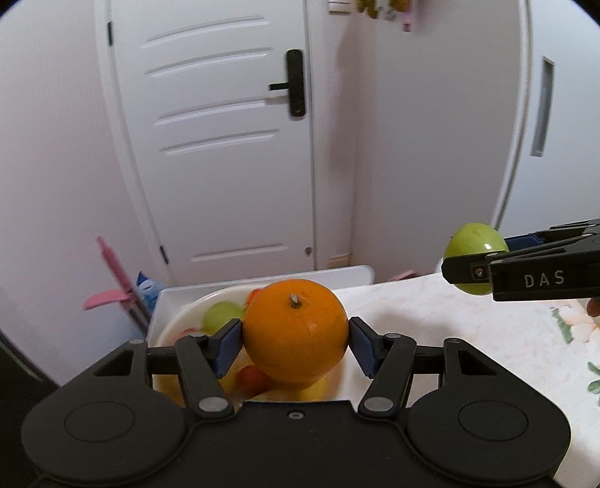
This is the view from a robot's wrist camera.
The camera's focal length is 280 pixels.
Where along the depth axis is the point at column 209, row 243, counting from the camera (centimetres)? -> Around 130.0 centimetres.
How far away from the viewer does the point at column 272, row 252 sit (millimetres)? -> Somewhere near 1384 millimetres.
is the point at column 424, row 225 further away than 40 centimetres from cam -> Yes.
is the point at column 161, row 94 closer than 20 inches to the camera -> No.
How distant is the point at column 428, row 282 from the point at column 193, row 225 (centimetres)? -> Roughly 110.5 centimetres in a straight line.
